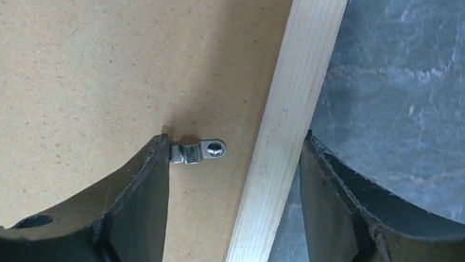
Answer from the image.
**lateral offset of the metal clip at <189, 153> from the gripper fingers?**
Left by 0.8 in

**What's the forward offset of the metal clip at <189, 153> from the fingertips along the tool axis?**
0.2 in

